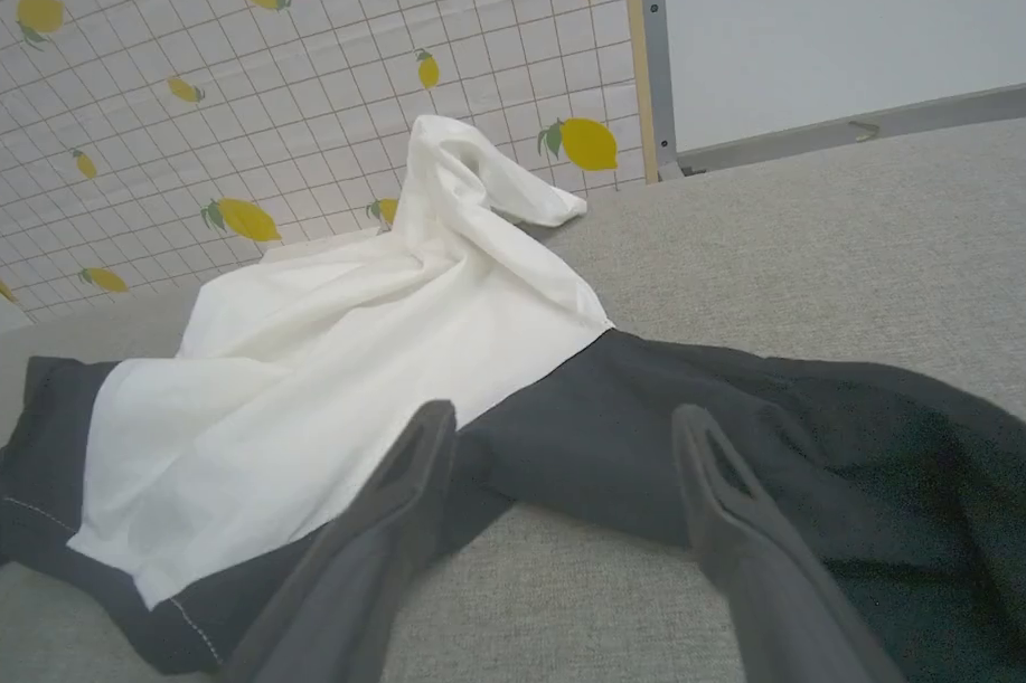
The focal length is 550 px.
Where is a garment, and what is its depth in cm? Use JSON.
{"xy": [436, 310], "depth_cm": 29.1}
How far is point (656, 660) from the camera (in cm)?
16.4
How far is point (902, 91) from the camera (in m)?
0.979
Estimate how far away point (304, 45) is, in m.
0.752
